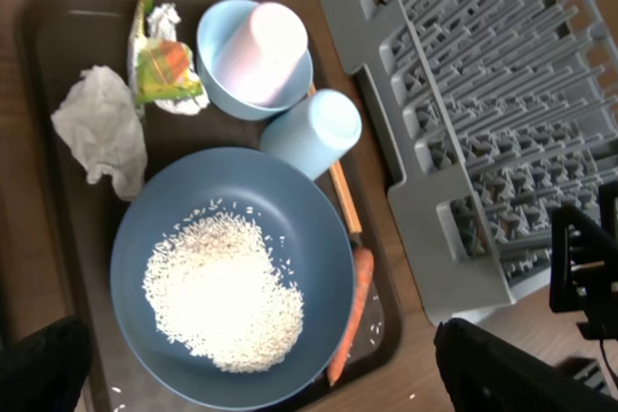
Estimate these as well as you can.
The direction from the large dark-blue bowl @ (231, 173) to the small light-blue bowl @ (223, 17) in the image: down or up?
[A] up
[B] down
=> A
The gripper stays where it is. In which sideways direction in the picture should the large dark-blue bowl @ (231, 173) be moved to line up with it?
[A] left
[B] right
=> B
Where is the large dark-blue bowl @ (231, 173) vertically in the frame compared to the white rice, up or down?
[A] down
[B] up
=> B
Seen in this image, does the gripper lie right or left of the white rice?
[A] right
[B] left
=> A
